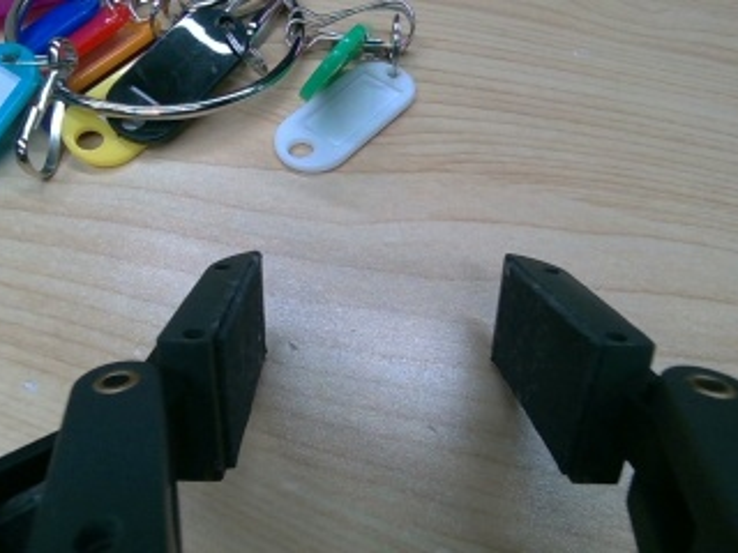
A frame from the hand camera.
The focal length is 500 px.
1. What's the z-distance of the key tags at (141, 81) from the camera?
~133 mm
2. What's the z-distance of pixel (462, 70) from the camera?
~157 mm
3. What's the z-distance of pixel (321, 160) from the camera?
~134 mm
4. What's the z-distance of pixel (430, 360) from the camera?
~110 mm
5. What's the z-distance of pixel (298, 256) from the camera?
~121 mm
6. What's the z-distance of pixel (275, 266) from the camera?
~119 mm
